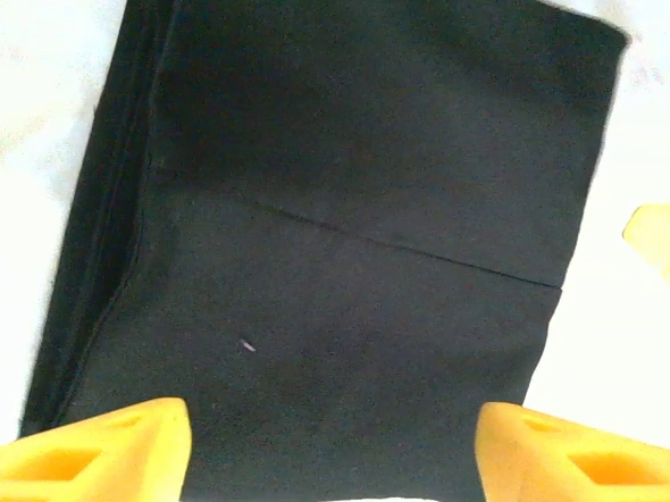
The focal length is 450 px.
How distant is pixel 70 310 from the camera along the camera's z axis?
0.474 ft

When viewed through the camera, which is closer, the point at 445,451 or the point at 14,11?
the point at 14,11

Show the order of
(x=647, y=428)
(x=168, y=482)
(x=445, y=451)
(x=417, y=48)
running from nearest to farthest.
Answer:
(x=168, y=482) → (x=417, y=48) → (x=445, y=451) → (x=647, y=428)

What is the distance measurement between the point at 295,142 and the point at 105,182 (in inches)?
2.62

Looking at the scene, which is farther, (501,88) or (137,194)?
(501,88)

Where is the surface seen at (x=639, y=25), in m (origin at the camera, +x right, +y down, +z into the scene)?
(0.165, -0.122, 0.244)

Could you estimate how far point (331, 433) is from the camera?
0.177 meters

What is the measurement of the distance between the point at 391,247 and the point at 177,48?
10.5cm

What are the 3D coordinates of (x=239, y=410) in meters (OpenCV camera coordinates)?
(-0.035, 0.059, 0.163)

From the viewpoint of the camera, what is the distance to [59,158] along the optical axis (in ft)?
0.459

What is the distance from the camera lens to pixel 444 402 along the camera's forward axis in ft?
0.654

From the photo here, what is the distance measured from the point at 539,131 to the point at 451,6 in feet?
0.224

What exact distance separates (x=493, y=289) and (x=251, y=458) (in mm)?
127

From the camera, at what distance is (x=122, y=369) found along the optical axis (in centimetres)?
15.2

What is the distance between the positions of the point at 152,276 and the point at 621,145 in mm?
256

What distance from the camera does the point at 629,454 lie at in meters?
0.069

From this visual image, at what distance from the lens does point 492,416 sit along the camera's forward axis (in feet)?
0.282

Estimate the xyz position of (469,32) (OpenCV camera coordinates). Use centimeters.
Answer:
(5.5, -9.0, 18.5)

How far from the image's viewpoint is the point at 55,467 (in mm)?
70

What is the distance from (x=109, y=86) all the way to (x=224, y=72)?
37 mm

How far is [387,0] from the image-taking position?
0.170 metres

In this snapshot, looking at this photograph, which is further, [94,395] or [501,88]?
[501,88]

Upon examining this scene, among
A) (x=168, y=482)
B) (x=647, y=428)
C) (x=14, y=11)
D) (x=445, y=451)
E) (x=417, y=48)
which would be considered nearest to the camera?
(x=168, y=482)
